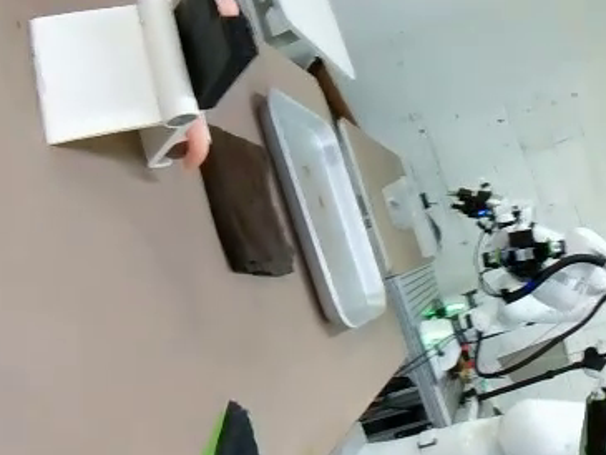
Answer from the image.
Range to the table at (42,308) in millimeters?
Approximately 344 millimetres.
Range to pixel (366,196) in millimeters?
Approximately 2267 millimetres.
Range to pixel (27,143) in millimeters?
Approximately 374 millimetres.
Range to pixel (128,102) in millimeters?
Approximately 420 millimetres.
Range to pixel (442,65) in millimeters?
Approximately 3796 millimetres.
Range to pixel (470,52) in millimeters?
Approximately 3729 millimetres.
